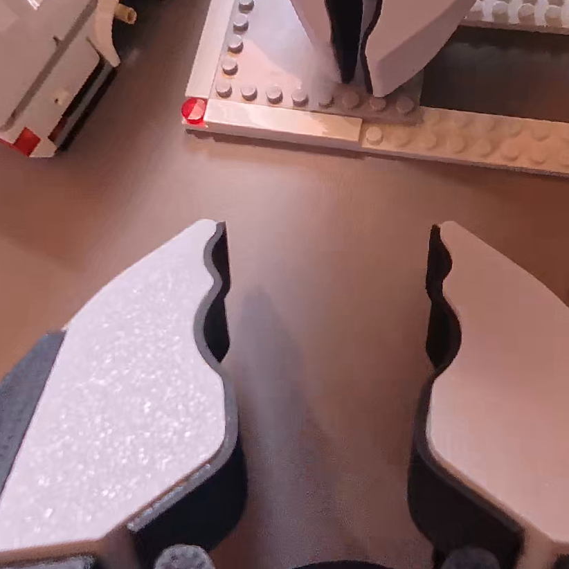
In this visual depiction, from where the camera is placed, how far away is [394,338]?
0.153 m

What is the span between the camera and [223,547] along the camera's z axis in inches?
5.85

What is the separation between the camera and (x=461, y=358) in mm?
85

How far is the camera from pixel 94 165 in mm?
182

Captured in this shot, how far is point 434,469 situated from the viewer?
0.070 metres

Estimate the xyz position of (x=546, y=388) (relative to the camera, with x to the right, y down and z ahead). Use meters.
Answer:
(0.039, 0.015, 0.079)

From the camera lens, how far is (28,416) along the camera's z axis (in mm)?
81

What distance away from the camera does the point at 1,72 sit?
0.151 meters

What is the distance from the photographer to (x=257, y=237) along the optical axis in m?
0.167

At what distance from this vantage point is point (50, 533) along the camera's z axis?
6.6cm

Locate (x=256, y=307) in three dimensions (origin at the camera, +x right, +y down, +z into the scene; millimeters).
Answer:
(-7, 6, 162)

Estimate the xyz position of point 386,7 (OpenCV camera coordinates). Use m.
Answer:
(0.025, -0.066, 0.129)
